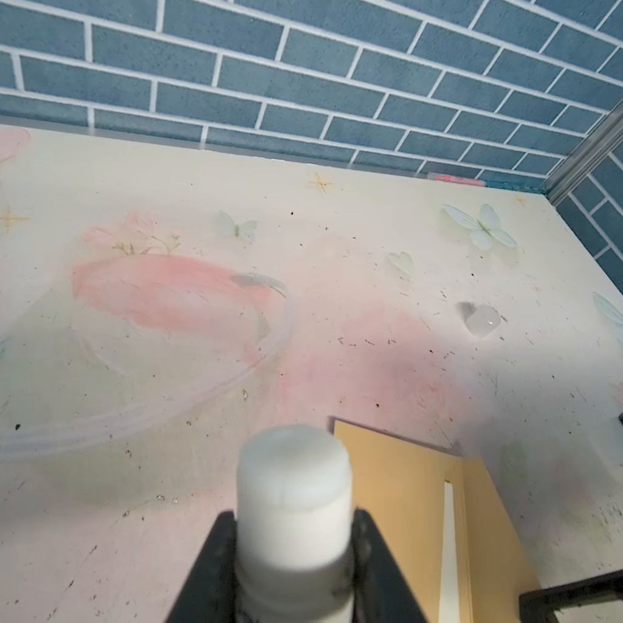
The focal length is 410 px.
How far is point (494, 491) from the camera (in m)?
0.317
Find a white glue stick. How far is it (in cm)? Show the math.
Position in the image: (292, 566)
Opposite edges: (237, 524), (351, 524)
Apparent size = 351 − 237 = 114 px
Real size ≈ 2.2 cm
Depth = focal length × real size / apparent size = 410 × 2.2 / 114 = 7.9 cm
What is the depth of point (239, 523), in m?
0.079
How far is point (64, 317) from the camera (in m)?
0.307
